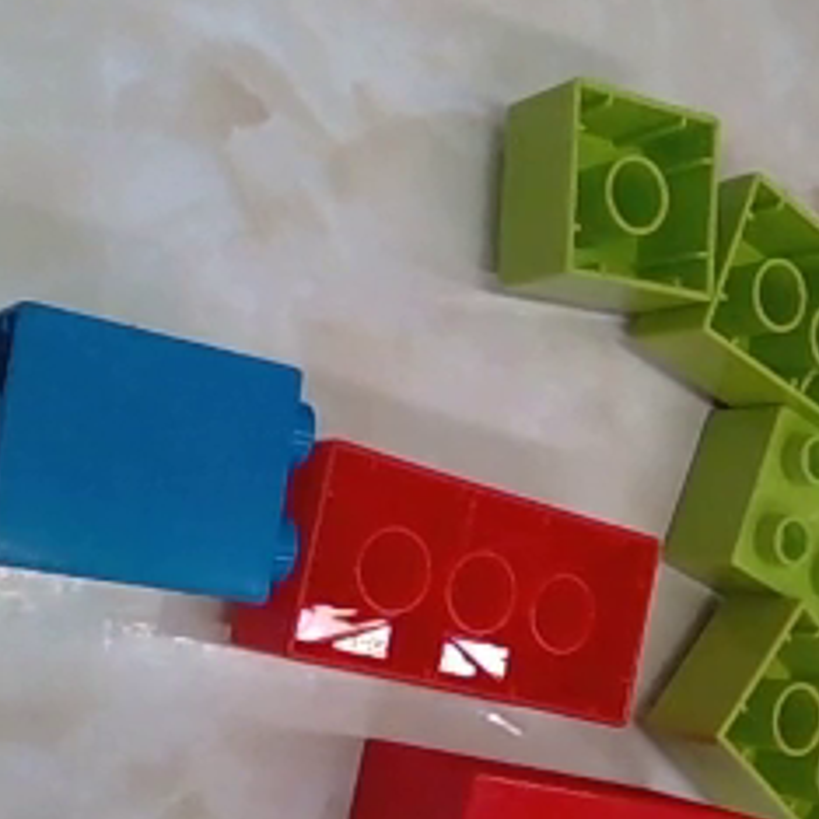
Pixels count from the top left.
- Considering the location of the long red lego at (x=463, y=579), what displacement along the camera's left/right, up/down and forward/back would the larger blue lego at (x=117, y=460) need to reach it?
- 4.3 centimeters right, 1.7 centimeters down, 4.0 centimeters forward
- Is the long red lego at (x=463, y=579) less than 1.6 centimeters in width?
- no
